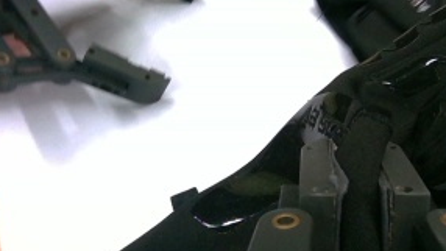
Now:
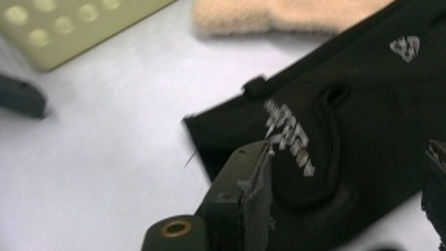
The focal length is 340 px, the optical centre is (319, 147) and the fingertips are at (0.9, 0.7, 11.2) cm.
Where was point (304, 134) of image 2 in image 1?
out of view
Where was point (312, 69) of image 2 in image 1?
out of view
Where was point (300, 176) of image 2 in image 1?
[413, 12]
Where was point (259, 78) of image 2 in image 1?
out of view
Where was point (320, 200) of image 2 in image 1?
[428, 22]
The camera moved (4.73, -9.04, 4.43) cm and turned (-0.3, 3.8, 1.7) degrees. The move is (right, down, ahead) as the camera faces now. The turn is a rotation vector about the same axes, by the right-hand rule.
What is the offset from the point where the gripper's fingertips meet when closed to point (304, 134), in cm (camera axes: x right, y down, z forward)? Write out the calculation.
Match in image 1: out of view, so can't triangulate
Depth ~ 15.4 cm
Right of the camera = (x - centre x) * depth / focal length = (304 - 319) * 15.4 / 340 = -0.7 cm
Down from the camera = (y - centre y) * depth / focal length = (134 - 147) * 15.4 / 340 = -0.6 cm
From the fingertips = (right, down, depth) - fingertips = (-0.7, -0.6, 15.4) - (0.9, 0.7, 11.2) = (-1.6, -1.3, 4.2) cm
Between the fingers? no
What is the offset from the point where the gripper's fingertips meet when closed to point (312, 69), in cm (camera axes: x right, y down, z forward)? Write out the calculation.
Match in image 1: out of view, so can't triangulate
Depth ~ 17.6 cm
Right of the camera = (x - centre x) * depth / focal length = (312 - 319) * 17.6 / 340 = -0.4 cm
Down from the camera = (y - centre y) * depth / focal length = (69 - 147) * 17.6 / 340 = -4.0 cm
From the fingertips = (right, down, depth) - fingertips = (-0.4, -4.0, 17.6) - (0.9, 0.7, 11.2) = (-1.3, -4.7, 6.4) cm
Between the fingers? no
